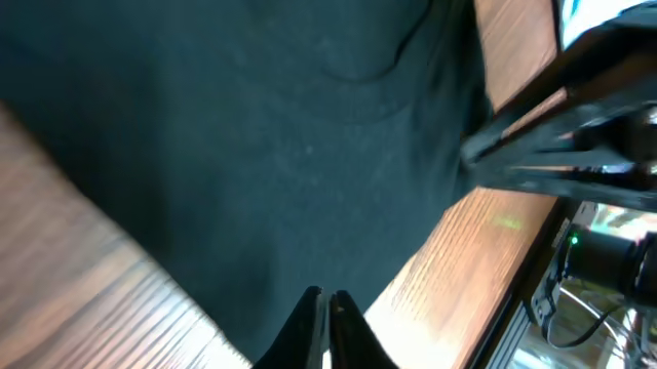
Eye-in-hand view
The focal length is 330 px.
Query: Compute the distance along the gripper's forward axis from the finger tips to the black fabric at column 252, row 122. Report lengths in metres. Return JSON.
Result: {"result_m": 0.093}
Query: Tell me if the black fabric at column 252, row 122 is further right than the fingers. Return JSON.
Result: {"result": false}
